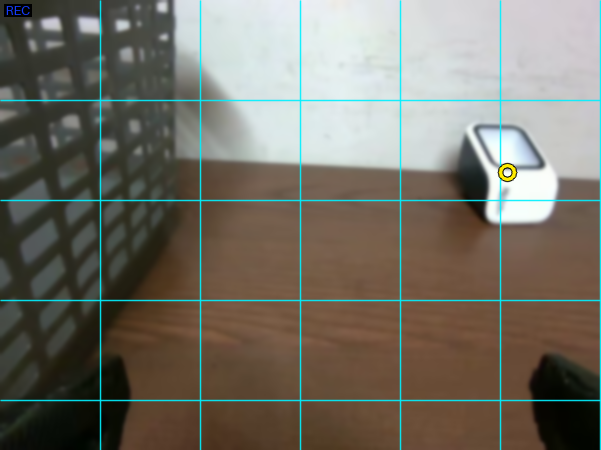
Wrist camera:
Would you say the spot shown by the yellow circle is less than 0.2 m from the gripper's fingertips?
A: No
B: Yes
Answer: A: No
